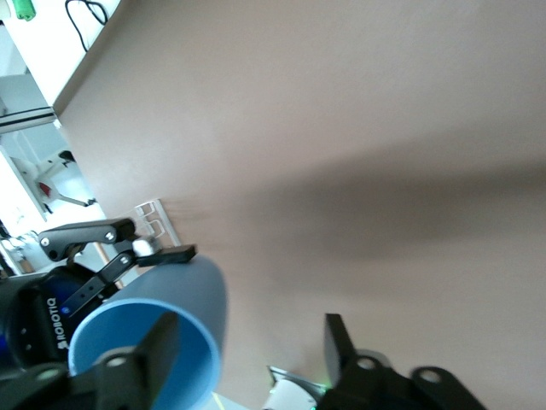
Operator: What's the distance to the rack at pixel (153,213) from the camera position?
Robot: 89.9 centimeters
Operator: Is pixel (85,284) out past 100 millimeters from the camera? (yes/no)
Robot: yes
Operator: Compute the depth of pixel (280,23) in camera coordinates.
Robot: 44.5 centimeters
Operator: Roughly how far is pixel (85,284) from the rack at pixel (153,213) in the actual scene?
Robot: 65.7 centimeters
